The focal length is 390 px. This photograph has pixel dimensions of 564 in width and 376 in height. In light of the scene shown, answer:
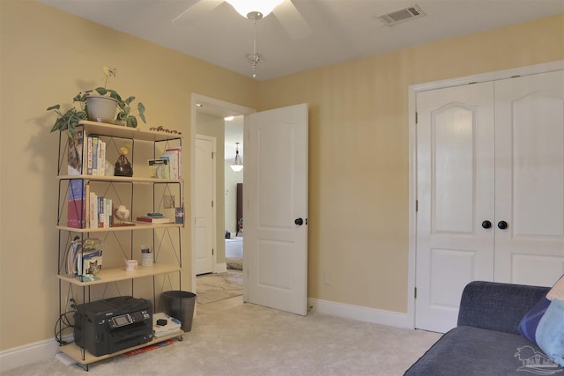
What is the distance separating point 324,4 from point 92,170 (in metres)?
1.98

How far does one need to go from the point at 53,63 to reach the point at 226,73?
5.62 ft

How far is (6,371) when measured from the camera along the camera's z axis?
101 inches

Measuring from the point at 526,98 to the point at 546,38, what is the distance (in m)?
0.45

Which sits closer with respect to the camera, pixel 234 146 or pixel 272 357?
pixel 272 357

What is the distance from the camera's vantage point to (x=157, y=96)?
11.5 feet

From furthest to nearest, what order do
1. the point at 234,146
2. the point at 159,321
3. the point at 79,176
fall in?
the point at 234,146 → the point at 159,321 → the point at 79,176

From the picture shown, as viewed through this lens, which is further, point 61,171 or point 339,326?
point 339,326

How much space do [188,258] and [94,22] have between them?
2.16 metres

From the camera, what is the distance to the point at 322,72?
4.11 m

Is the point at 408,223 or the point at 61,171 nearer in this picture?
the point at 61,171

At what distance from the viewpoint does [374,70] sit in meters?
3.77

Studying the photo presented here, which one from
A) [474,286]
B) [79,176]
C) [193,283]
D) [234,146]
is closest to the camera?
[474,286]

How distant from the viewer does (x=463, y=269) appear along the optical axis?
3.28m

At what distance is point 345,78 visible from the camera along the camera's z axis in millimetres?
3951

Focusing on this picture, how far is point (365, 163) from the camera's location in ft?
12.5

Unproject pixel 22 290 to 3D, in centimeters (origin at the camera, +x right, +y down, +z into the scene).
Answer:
(-178, 70, 268)

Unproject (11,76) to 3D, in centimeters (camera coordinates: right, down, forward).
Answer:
(-182, -76, 265)

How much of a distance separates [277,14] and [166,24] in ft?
3.70

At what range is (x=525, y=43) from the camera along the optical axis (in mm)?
3047

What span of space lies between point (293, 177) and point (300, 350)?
1.70 meters

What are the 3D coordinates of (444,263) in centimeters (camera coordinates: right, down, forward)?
(140, 65, 337)

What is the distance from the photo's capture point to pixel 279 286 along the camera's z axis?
4125mm
